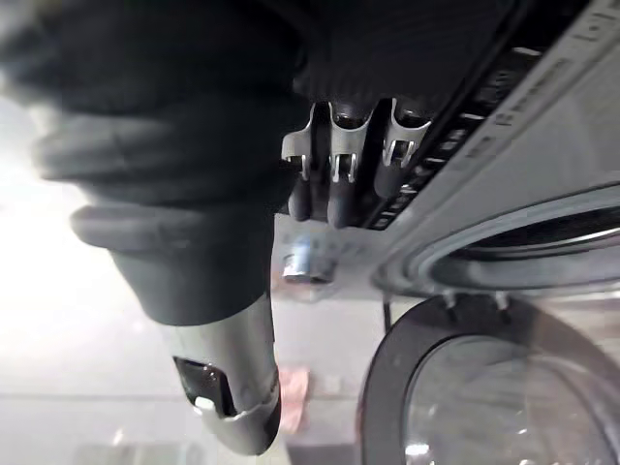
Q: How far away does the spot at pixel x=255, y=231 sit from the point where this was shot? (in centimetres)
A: 6.1 centimetres from the camera.
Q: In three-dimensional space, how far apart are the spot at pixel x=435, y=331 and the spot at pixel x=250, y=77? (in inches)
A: The distance is about 17.7 inches.
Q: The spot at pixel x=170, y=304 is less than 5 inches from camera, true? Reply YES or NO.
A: YES
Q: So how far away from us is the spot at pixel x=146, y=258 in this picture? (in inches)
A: Maybe 2.3 inches.
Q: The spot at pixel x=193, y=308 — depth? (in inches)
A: It's 2.5 inches away.
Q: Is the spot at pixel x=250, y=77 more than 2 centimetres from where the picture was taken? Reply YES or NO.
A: YES
